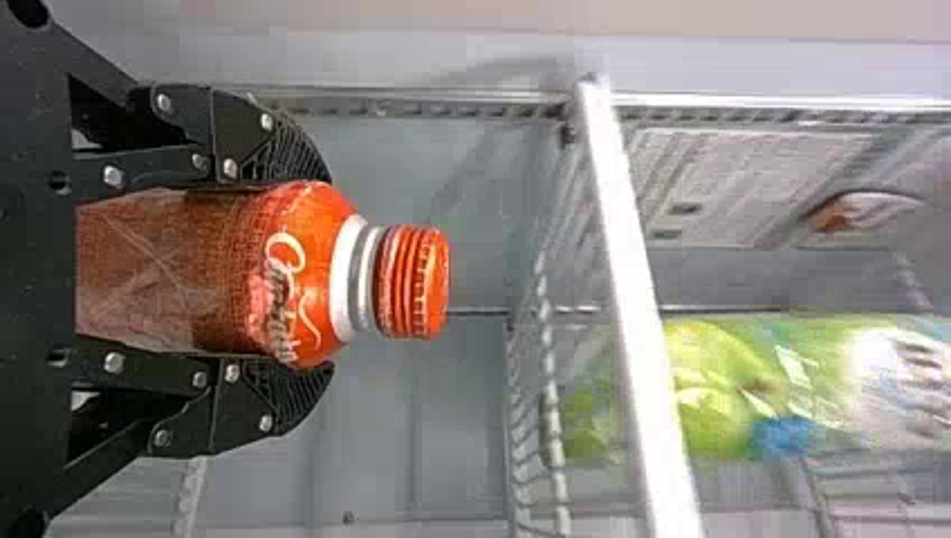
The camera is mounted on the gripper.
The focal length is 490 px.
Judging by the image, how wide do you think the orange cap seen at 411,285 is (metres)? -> 0.024
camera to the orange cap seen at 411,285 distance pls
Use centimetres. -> 15.5
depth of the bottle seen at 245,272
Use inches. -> 5.4
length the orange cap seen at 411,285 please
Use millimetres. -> 36
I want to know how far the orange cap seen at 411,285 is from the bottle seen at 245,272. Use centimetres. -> 4.8
